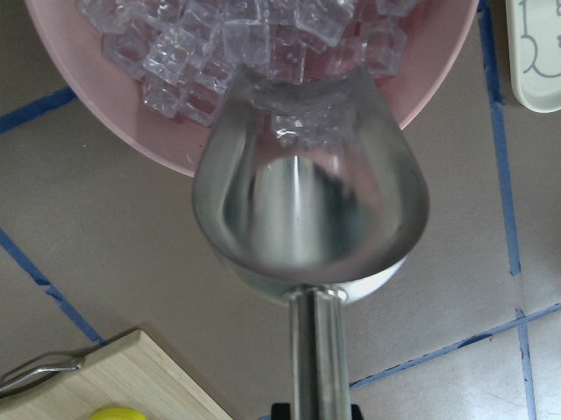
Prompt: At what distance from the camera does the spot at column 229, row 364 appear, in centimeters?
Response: Its depth is about 41.8 cm.

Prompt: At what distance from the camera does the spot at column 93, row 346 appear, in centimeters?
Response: Its depth is about 38.3 cm.

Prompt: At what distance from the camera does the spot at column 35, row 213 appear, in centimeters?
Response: Its depth is about 31.2 cm.

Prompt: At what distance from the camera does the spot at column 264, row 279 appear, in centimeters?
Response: Its depth is about 13.6 cm.

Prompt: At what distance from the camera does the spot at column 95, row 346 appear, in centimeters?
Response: Its depth is about 38.3 cm.

